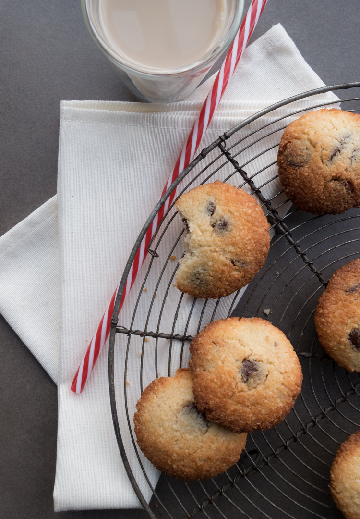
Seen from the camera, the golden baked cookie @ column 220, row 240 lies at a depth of 10 inches.
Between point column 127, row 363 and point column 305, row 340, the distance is 4 inches.
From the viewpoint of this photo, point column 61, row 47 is 12 inches away.
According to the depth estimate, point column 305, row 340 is 12 inches from the camera.
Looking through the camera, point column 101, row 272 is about 11 inches away.
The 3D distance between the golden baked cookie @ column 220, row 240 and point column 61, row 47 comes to 6 inches.
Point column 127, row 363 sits 11 inches from the camera.
